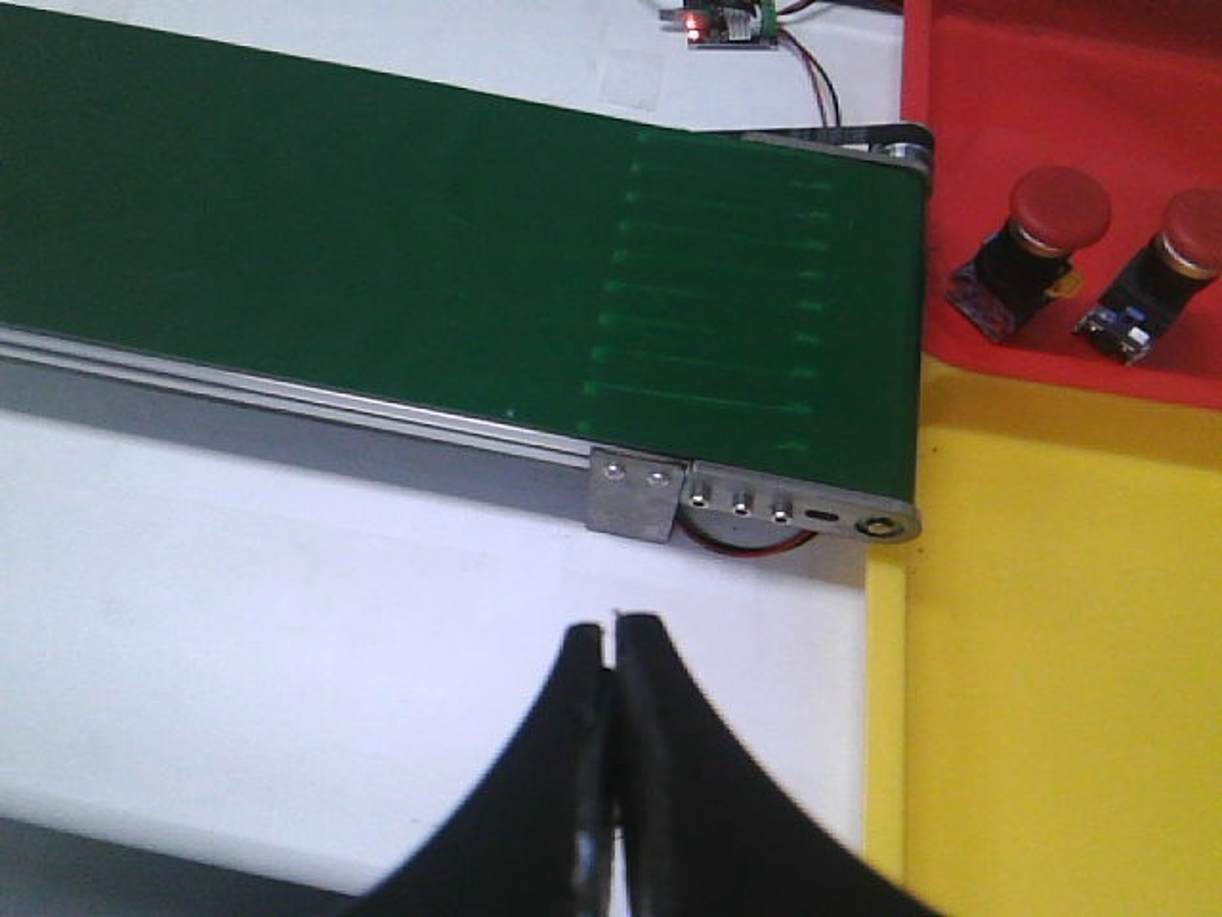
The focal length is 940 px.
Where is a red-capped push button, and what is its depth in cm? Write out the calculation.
Location: (1058, 205)
Endpoints: (1027, 174), (1095, 241)
Span in the image = √((1095 − 1027)² + (241 − 174)²) = 95 px
Real span ≈ 3.7 cm
Distance = focal length × real span / span in the image = 940 × 3.7 / 95 = 36.6 cm
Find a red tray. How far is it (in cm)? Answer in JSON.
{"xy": [1104, 86], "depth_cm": 50.1}
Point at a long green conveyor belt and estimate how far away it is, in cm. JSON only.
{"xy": [243, 224], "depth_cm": 35.1}
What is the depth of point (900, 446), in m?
0.324
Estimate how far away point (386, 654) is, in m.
0.351
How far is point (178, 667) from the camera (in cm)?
34.5
